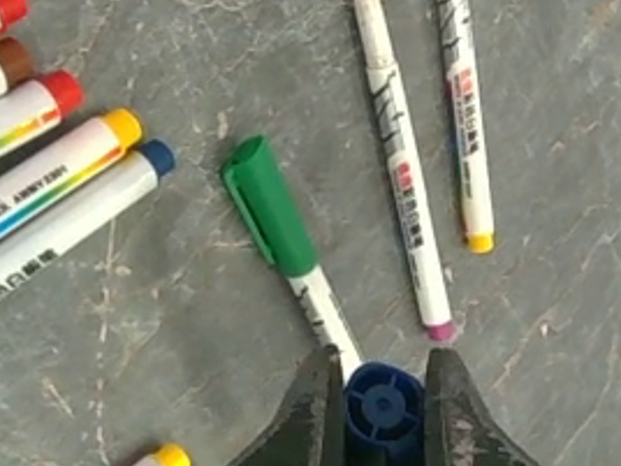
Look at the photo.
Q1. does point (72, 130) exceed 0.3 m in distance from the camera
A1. no

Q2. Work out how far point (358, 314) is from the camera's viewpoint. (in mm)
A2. roughly 295 mm

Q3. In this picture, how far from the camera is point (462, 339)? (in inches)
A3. roughly 13.4 in

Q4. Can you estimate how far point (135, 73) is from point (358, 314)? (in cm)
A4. roughly 11.1 cm

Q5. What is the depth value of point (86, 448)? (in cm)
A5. roughly 22.7 cm

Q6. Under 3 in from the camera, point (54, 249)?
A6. no

